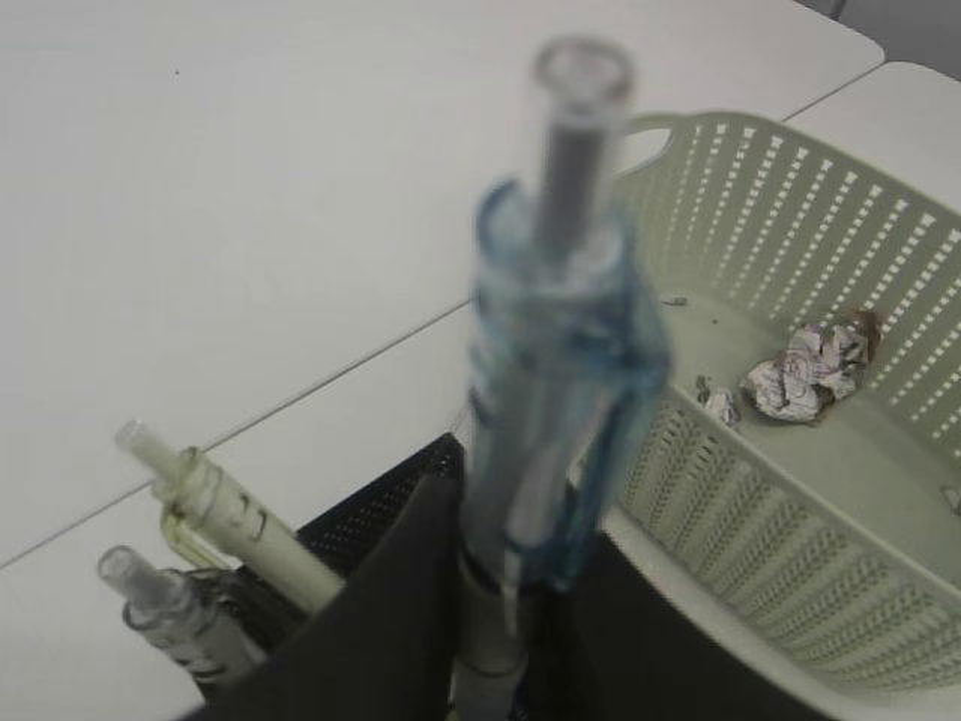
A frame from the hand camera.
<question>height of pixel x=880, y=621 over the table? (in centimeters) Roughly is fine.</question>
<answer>6 centimetres</answer>
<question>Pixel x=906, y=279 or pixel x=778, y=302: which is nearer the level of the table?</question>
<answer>Pixel x=778, y=302</answer>
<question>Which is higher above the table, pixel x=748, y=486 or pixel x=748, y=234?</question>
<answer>Pixel x=748, y=486</answer>
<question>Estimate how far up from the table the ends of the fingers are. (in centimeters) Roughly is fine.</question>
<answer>14 centimetres</answer>
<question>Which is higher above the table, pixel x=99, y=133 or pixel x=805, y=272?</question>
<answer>Pixel x=805, y=272</answer>
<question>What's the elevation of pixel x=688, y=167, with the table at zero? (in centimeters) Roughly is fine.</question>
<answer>7 centimetres</answer>
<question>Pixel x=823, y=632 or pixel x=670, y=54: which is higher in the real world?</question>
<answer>Pixel x=823, y=632</answer>
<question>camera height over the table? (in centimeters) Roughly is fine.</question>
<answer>25 centimetres</answer>
